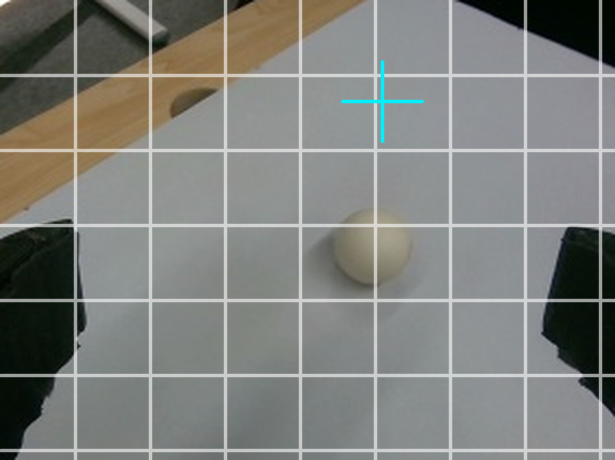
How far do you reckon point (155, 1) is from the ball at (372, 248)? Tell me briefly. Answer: Close to 163.6 cm.
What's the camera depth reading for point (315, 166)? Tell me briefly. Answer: It's 31.3 cm away.
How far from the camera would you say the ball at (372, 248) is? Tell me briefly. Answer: I'd say 23.9 cm.
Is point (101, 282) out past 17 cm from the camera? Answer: Yes.
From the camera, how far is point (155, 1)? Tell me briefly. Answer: 156.0 cm or so.
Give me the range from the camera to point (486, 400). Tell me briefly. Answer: Maybe 23.3 cm.
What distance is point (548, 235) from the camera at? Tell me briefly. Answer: It's about 29.4 cm away.
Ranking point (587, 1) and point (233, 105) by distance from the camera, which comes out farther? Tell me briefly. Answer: Point (587, 1) is more distant.
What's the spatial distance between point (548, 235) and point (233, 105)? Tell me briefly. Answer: approx 22.5 cm
